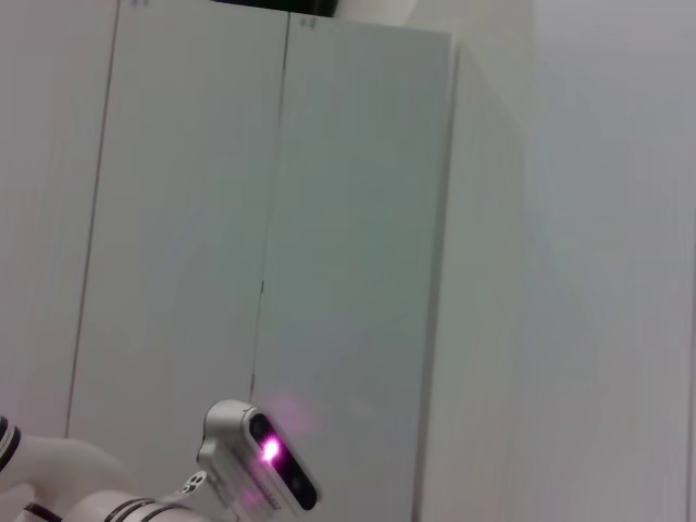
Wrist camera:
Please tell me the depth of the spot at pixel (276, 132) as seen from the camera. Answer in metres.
1.238 metres.
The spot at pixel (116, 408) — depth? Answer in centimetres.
I'd say 119.3 centimetres.
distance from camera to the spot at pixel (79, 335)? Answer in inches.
The spot at pixel (79, 335) sits about 46.8 inches away.
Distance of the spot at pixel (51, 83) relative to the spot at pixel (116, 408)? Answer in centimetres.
~59.2 centimetres
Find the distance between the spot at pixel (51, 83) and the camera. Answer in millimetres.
Maybe 1182 millimetres.
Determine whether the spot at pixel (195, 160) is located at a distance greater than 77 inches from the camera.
no
